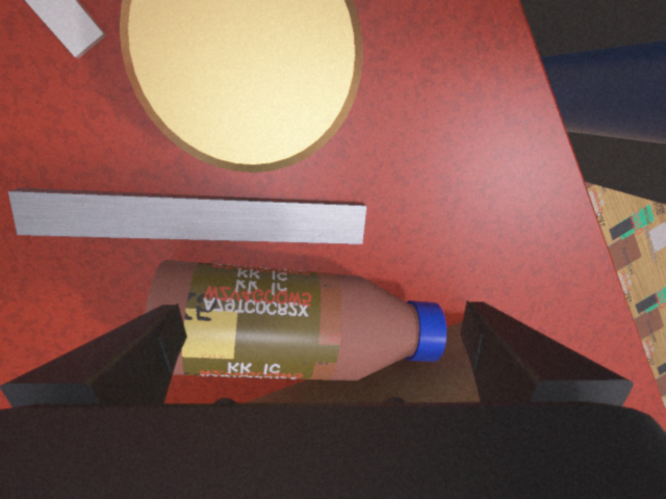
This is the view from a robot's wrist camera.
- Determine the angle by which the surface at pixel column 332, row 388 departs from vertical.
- 0°
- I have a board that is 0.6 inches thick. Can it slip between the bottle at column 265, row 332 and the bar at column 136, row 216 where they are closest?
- nope
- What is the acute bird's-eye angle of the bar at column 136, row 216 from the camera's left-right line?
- 5°
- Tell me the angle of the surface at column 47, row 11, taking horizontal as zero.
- 0°
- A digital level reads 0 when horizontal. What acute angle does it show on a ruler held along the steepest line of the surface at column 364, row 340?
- 18°
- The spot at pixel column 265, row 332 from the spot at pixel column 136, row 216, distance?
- 3.2 inches
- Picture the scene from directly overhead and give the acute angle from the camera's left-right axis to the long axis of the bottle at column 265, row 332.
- 9°
